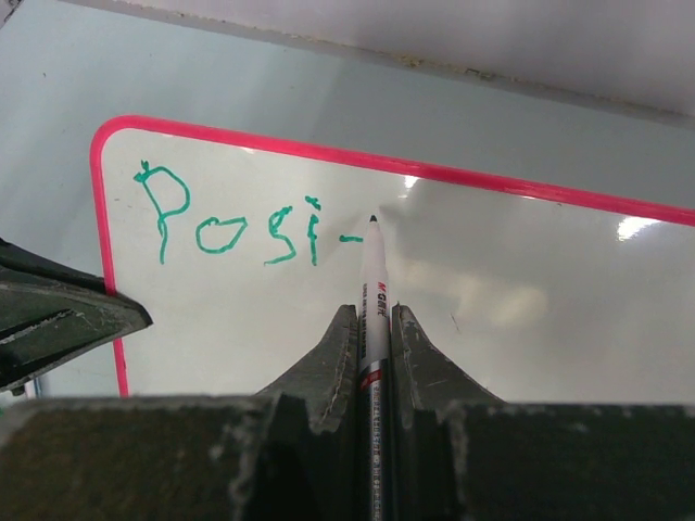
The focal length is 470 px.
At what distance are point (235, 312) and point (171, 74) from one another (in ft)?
1.38

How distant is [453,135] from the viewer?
0.48 metres

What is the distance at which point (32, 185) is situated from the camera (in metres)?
0.51

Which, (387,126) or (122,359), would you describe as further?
(387,126)

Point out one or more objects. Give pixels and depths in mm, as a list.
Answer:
- short dash [351,239]: 210 mm
- white marker [373,283]: 145 mm

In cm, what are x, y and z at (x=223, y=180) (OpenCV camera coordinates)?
(-5.6, -3.6, 21.7)

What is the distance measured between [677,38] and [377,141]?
0.963ft

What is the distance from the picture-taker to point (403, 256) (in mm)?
206

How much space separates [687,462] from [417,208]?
0.17 metres

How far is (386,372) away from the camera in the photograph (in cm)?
9.2

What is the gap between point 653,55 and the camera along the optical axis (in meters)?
0.43

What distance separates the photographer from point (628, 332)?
0.625 ft

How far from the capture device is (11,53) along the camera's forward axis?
0.59 m

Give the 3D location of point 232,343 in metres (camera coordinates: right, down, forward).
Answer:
(-0.060, 0.044, 0.251)

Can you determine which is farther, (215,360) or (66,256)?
(66,256)

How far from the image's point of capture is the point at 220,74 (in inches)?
21.61

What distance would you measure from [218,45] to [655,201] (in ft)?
1.68
